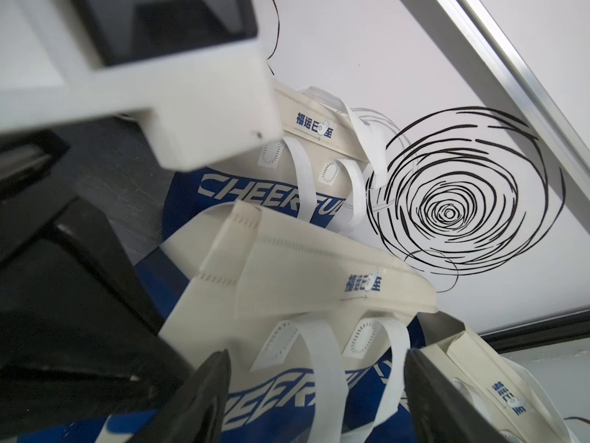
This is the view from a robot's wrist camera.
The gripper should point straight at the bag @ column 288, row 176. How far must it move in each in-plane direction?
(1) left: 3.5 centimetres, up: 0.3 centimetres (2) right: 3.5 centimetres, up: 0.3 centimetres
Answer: 1
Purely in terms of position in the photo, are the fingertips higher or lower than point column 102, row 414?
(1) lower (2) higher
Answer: 2
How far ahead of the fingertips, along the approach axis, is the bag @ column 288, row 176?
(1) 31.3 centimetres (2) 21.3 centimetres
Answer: 2
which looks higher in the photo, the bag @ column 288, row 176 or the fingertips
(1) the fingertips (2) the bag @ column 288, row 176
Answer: 2
